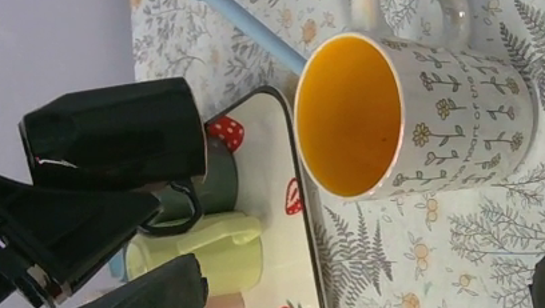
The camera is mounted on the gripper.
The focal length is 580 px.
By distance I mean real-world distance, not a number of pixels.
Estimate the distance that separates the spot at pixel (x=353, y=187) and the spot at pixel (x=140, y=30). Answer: 59.1 centimetres
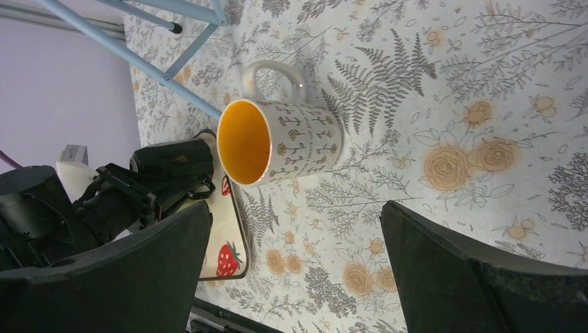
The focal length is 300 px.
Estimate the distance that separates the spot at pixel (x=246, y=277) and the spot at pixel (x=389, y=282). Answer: 27.3 centimetres
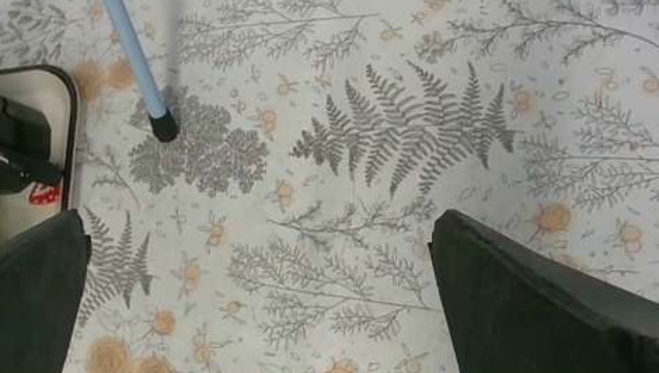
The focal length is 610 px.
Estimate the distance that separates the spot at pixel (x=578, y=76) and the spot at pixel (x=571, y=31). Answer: 3.3 centimetres
